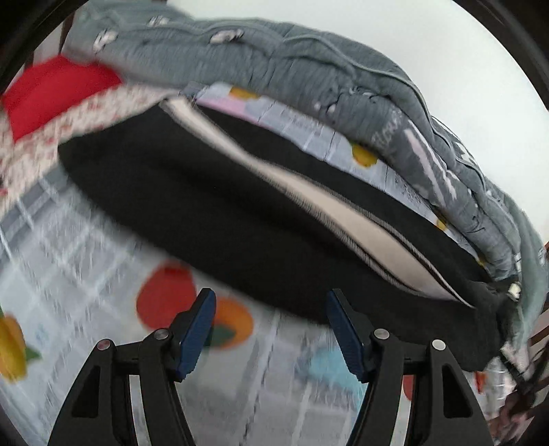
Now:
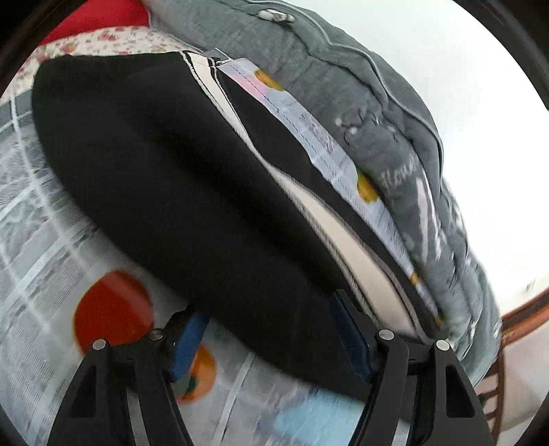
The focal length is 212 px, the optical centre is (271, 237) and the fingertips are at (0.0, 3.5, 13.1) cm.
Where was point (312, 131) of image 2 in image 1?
[296, 123]
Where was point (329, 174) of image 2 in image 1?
[322, 154]
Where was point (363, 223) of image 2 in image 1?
[368, 187]
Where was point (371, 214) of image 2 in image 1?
[375, 176]
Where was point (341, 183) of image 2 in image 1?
[336, 158]
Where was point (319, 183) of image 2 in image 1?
[314, 165]
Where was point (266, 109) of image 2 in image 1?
[246, 122]
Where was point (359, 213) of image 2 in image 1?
[362, 179]
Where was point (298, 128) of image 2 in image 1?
[282, 125]
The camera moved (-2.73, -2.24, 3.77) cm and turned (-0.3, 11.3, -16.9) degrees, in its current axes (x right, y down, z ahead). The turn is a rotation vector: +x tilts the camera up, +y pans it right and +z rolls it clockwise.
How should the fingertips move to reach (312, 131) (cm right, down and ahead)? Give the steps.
Same point in image 1: (296, 123)
Lens distortion: too large to triangulate
Depth by eye ≈ 29.1 cm
Right of the camera ≈ 6.3 cm
Down from the camera ≈ -16.3 cm
Offset = (right, down, depth) - fingertips = (6.3, -16.3, 29.1) - (0.0, 3.5, 13.1) = (6.3, -19.8, 16.0) cm
Between the fingers? no
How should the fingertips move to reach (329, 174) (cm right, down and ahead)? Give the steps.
Same point in image 1: (322, 154)
Lens distortion: too large to triangulate
Depth by eye ≈ 28.7 cm
Right of the camera ≈ 8.3 cm
Down from the camera ≈ -9.1 cm
Offset = (right, down, depth) - fingertips = (8.3, -9.1, 28.7) - (0.0, 3.5, 13.1) = (8.3, -12.6, 15.6) cm
Between the fingers? no
